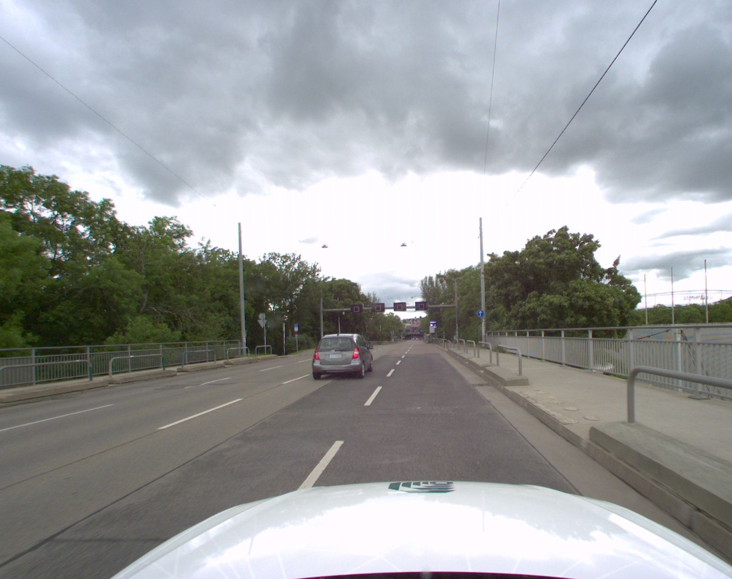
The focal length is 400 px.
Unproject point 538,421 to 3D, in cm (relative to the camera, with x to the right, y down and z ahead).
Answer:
(286, 213, 603)

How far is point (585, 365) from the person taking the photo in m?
11.2

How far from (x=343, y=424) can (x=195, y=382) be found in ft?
34.9

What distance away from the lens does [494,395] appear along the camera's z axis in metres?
8.79

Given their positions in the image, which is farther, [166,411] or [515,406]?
[166,411]

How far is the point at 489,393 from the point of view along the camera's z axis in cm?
914

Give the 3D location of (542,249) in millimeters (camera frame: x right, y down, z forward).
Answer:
(11072, -2424, 23641)

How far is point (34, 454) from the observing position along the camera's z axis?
579cm

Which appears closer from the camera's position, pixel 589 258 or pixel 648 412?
pixel 648 412

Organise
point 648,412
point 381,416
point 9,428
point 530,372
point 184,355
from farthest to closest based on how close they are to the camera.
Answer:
point 184,355 → point 530,372 → point 9,428 → point 381,416 → point 648,412

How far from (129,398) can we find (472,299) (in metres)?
40.4

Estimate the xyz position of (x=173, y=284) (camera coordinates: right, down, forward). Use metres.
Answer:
(-15.06, -0.26, 34.32)

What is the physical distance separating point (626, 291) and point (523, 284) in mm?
7869

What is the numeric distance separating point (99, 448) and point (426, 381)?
27.2 feet

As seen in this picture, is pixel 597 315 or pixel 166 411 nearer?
pixel 166 411

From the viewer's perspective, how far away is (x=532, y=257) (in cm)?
2297

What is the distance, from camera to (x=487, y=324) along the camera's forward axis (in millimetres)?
34358

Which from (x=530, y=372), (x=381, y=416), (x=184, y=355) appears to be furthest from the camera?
(x=184, y=355)

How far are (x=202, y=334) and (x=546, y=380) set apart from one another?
2713 centimetres

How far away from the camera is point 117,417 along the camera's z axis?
27.5 ft

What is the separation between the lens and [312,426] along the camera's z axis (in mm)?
6579

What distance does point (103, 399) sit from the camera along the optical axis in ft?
38.9

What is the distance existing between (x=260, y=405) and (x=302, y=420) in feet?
6.58
